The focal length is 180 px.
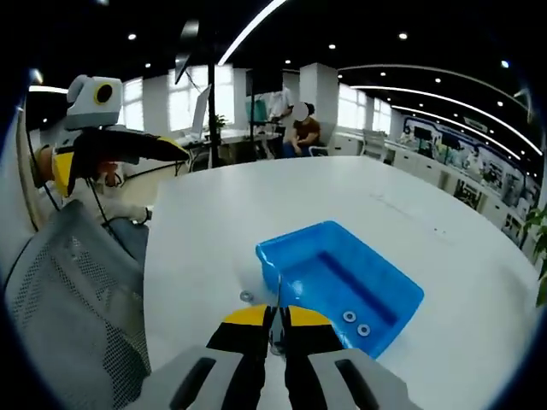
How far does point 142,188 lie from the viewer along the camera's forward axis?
2644 mm

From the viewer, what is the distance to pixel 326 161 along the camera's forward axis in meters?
0.813

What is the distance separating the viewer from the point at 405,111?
4.657 metres

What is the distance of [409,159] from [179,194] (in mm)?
2669

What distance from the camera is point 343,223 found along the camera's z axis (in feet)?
1.124

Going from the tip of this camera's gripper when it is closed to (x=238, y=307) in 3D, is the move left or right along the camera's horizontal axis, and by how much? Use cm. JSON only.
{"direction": "left", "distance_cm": 4.6}

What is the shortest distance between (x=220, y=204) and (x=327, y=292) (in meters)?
0.301

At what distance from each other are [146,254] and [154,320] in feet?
0.439

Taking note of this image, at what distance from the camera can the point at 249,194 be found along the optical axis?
0.449 meters

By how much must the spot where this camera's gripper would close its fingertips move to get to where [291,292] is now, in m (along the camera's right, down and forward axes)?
(0.010, 0.005, 0.027)

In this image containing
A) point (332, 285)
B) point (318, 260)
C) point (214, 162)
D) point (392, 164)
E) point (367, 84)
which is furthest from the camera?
point (367, 84)

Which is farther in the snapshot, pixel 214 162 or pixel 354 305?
pixel 214 162

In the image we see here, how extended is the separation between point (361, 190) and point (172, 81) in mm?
4484

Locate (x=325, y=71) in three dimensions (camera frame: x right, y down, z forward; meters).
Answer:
(1.070, -3.198, 2.834)

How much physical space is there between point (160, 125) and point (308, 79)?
3.461 metres

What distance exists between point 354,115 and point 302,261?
5.924 meters

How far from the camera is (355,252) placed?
0.210 meters

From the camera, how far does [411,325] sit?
0.145 metres

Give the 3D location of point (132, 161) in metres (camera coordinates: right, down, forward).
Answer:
(-0.176, -0.071, 0.161)

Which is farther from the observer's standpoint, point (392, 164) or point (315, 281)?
point (392, 164)

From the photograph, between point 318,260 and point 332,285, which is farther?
point 318,260

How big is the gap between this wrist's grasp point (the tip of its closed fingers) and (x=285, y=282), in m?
0.033

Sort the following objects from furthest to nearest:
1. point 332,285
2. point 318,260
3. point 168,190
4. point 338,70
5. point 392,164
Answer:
point 338,70 > point 392,164 > point 168,190 > point 318,260 > point 332,285

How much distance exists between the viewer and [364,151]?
257.9 centimetres

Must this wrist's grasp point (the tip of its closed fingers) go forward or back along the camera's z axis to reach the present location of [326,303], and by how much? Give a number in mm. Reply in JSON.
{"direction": "forward", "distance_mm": 61}

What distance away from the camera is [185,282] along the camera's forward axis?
20.9 centimetres

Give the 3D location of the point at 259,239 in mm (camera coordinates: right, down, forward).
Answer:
(-27, 35, 295)
